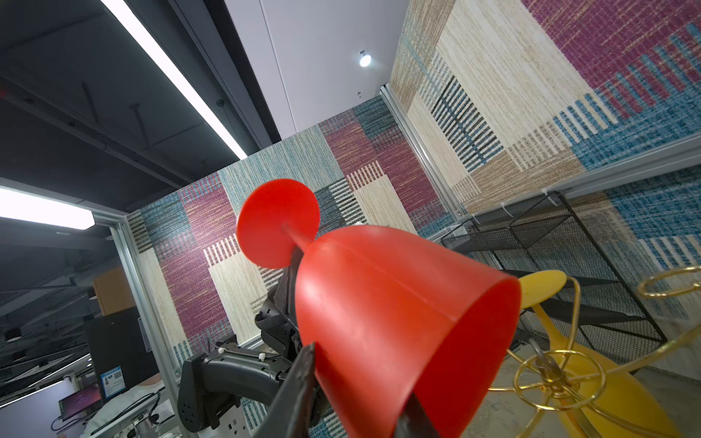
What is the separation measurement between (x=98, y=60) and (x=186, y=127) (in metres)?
1.020

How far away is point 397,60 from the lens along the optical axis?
0.804 metres

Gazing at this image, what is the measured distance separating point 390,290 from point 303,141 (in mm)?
885

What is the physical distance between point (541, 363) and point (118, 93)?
339.7 centimetres

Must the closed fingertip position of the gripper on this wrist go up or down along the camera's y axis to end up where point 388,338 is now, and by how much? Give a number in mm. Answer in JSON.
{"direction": "up", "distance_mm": 17}

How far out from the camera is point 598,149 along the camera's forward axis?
425 millimetres

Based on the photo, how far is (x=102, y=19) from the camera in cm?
188.1

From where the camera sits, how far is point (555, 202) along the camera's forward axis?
0.476 meters

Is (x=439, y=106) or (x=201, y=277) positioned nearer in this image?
(x=439, y=106)

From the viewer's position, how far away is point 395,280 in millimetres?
82

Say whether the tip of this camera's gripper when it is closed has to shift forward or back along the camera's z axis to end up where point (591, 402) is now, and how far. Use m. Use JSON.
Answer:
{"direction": "forward", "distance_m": 0.058}

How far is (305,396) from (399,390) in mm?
26

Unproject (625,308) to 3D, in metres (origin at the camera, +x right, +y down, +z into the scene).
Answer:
(0.528, 0.163, 0.466)

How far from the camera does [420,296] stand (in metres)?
0.074

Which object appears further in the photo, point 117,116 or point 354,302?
point 117,116

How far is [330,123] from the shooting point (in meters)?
0.922

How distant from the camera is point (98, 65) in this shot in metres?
2.092

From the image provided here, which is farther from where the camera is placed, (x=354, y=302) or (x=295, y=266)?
(x=295, y=266)

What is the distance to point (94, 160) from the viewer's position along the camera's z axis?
2612 millimetres

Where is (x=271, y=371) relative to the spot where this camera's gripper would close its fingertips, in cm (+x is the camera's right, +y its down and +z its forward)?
(-10.5, 15.4, 25.4)

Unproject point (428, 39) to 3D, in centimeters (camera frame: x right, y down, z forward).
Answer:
(21.2, -43.0, 63.9)

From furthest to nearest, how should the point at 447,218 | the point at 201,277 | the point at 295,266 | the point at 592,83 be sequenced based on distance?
the point at 447,218, the point at 201,277, the point at 592,83, the point at 295,266

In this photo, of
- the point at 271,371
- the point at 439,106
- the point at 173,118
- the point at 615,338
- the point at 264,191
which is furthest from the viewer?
the point at 173,118

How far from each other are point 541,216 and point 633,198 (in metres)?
0.131

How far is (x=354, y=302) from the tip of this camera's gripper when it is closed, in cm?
2.6

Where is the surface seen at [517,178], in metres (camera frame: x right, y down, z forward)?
(0.416, -0.086, 0.599)

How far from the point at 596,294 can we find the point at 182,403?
821 millimetres
